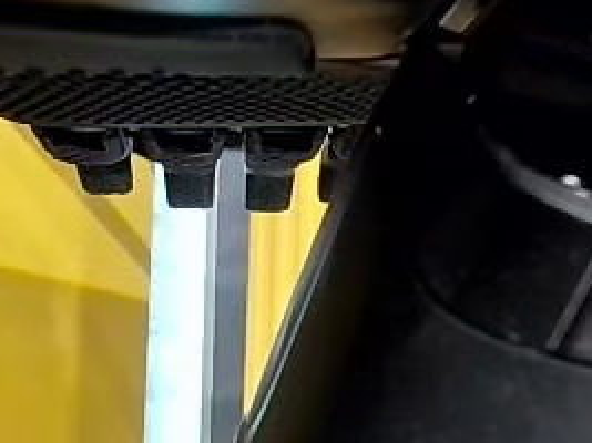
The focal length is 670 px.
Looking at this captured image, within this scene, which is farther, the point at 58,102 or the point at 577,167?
the point at 58,102

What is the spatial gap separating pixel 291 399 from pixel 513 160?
0.04 m

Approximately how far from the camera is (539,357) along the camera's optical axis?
6.5 cm

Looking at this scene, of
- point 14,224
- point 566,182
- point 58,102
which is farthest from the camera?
point 14,224

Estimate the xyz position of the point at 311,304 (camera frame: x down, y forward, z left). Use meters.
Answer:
(0.010, 0.076, -0.002)

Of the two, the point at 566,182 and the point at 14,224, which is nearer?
the point at 566,182

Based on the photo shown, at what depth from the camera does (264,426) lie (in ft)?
0.27

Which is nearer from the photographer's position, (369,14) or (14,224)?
(369,14)

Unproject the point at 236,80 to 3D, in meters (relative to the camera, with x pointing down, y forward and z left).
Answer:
(-0.017, 0.079, 0.007)

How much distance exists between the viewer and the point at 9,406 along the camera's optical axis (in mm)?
594

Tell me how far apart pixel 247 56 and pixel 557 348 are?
0.138 feet

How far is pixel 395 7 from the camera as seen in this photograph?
6.3cm

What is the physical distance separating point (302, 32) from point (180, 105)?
25mm

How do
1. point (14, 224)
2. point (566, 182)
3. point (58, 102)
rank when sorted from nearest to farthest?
point (566, 182) → point (58, 102) → point (14, 224)

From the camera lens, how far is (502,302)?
6.4 centimetres

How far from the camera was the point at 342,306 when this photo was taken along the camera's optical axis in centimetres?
7.2

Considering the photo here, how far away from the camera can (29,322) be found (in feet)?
2.04

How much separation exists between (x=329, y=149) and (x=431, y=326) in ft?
0.22

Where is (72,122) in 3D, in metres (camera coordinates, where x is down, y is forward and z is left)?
(-0.014, 0.095, 0.033)

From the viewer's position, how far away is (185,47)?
0.225 ft

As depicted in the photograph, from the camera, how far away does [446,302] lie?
0.216 feet
